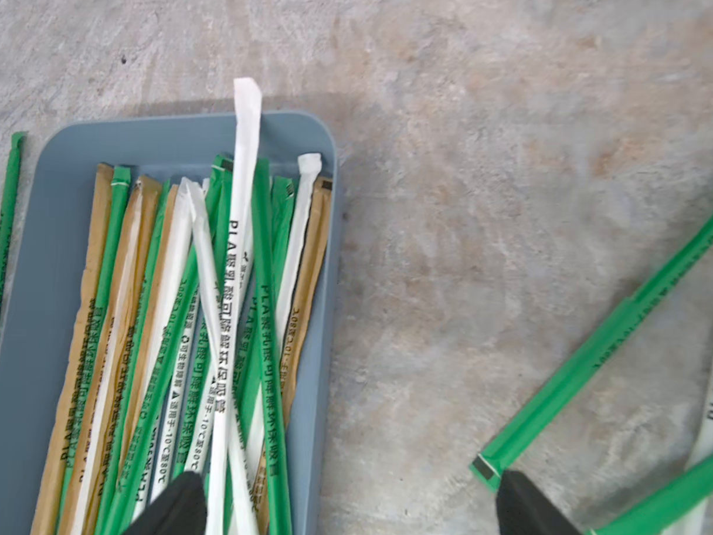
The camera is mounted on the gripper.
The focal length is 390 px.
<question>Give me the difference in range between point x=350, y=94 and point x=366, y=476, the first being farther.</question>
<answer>3.8 centimeters.</answer>
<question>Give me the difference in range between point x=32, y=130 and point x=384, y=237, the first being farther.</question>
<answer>7.9 centimeters.</answer>
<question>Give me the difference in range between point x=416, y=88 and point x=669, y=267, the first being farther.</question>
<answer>5.2 centimeters.</answer>
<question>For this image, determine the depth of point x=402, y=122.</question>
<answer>22.8 centimeters.</answer>
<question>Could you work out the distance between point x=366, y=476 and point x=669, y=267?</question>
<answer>17.0 centimeters.</answer>
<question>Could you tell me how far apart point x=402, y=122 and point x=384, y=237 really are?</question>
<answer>6.4 centimeters.</answer>
